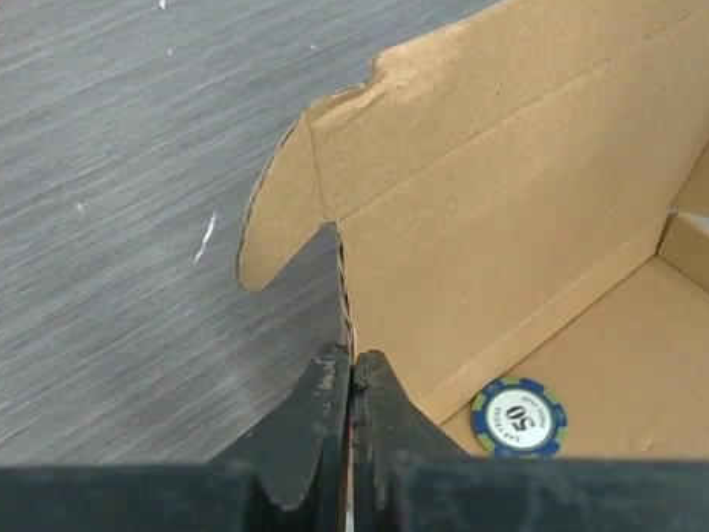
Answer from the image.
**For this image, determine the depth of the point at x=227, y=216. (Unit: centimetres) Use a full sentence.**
The range from the camera to the point at x=227, y=216 is 30.0 centimetres.

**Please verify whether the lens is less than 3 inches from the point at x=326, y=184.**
Nope

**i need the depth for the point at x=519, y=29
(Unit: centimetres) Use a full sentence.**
From where the picture was taken, the point at x=519, y=29 is about 13.8 centimetres away.

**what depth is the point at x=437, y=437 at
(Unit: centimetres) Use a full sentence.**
Relative to the camera, the point at x=437, y=437 sits at a depth of 9.2 centimetres.

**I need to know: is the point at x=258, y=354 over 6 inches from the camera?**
Yep

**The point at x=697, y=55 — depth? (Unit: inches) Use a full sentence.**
The point at x=697, y=55 sits 7.8 inches from the camera.

